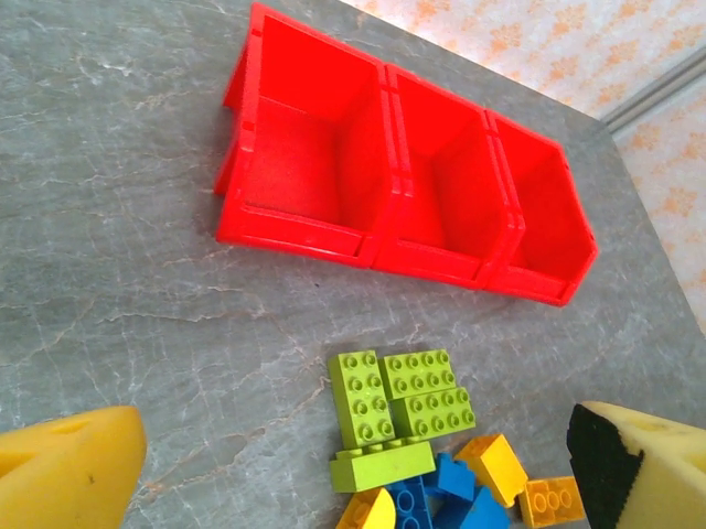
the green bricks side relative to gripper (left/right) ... Right.
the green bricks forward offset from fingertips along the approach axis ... 6.9 inches.
